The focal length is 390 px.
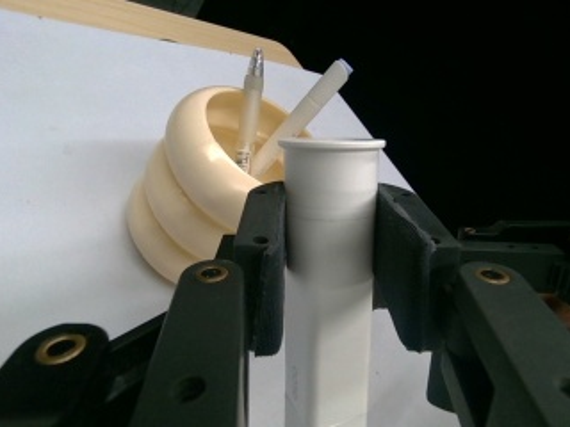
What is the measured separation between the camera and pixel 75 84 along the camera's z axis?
30.0 cm

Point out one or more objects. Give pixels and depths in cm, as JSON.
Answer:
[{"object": "cream holder", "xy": [179, 189], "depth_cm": 20.4}, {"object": "white worktop", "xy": [22, 161], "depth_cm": 23.7}]

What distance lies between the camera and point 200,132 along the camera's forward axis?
0.19 m

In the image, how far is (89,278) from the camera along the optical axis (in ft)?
0.71

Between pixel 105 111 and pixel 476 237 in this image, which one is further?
pixel 105 111

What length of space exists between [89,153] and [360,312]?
0.795 ft

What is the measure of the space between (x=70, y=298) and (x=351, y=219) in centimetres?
18.1

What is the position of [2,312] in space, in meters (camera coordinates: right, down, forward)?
(-0.132, 0.047, 0.185)

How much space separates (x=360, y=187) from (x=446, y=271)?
0.03 m

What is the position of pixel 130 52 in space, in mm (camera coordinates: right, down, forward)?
(-143, -150, 364)

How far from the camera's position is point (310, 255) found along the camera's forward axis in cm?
8.8

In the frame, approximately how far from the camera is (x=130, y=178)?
10.86 inches

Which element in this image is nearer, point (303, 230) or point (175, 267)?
point (303, 230)

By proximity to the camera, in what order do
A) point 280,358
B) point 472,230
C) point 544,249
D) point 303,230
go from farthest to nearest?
point 280,358, point 472,230, point 544,249, point 303,230

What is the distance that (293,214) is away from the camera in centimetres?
8.8

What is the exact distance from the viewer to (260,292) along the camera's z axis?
0.07 metres

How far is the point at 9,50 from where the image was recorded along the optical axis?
0.931 ft

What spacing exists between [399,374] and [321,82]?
9.29 inches
